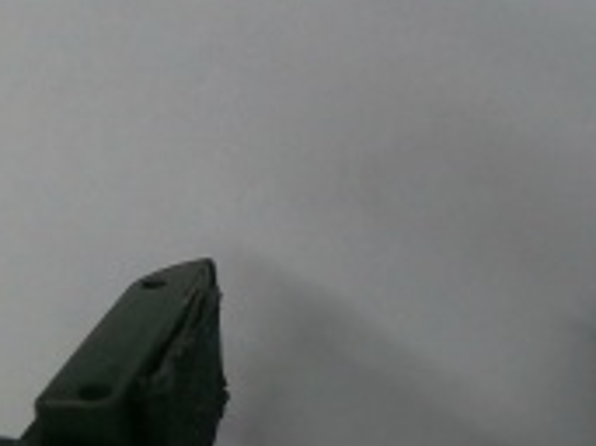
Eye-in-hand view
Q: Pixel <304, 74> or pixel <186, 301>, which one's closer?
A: Pixel <186, 301>
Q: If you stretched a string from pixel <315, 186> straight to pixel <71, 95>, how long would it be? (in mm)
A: Approx. 48 millimetres
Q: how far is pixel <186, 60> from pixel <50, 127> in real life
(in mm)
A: Approx. 27 millimetres
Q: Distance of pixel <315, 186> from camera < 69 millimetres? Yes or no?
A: No
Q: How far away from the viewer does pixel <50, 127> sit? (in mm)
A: Approx. 142 millimetres
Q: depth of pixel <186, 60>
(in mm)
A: Approx. 142 millimetres
